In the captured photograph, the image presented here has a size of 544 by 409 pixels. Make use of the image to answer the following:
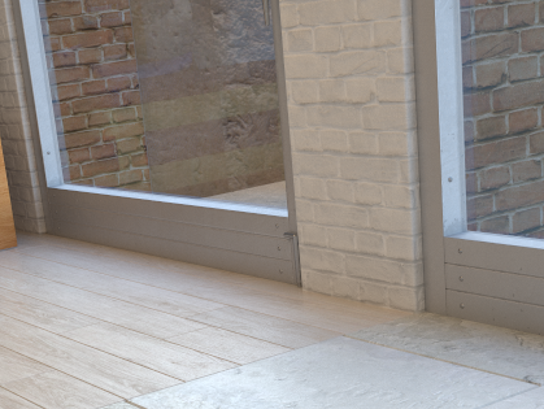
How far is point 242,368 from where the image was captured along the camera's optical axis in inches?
116

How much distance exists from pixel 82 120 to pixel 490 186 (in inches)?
92.4

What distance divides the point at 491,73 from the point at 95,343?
52.2 inches

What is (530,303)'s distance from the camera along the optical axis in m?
3.01

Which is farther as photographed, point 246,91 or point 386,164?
point 246,91

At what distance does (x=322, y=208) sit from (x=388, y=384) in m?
0.98

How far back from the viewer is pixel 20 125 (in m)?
5.31

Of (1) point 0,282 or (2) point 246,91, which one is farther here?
(1) point 0,282

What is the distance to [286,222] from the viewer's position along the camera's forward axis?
3.81 metres

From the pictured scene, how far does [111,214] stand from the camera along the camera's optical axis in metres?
4.82

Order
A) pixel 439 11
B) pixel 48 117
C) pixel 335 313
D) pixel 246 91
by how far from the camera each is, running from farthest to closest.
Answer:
pixel 48 117 > pixel 246 91 > pixel 335 313 > pixel 439 11

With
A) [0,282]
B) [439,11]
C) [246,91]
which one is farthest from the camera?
[0,282]

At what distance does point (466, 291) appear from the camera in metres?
3.19

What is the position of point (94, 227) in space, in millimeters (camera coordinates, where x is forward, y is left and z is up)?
(4966, 776, -98)

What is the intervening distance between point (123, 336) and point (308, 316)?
0.56 m

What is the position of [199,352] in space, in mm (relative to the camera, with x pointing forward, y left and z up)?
(3129, 199, -407)

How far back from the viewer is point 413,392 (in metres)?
2.63

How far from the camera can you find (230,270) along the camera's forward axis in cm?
414

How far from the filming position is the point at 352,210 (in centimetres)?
347

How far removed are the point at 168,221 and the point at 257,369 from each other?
1.60 metres

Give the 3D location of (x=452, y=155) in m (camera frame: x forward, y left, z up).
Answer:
(3.22, -0.49, 0.12)

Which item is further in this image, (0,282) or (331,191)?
(0,282)

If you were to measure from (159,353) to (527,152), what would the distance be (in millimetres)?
1106
